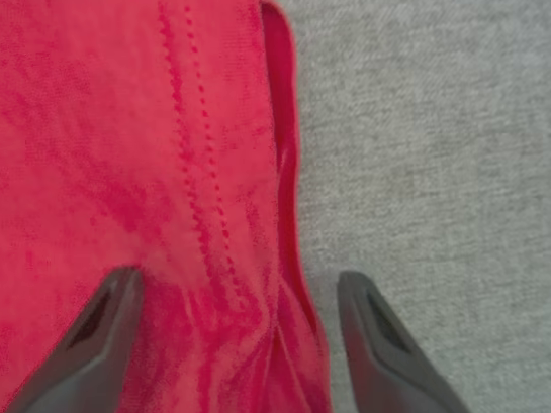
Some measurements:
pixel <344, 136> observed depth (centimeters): 10.9
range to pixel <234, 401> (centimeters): 9.7
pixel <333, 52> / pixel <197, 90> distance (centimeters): 3.3
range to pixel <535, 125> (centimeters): 11.1
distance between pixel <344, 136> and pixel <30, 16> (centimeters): 6.7
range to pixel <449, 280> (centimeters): 11.0
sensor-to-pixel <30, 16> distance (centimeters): 9.1
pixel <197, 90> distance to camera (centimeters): 9.2
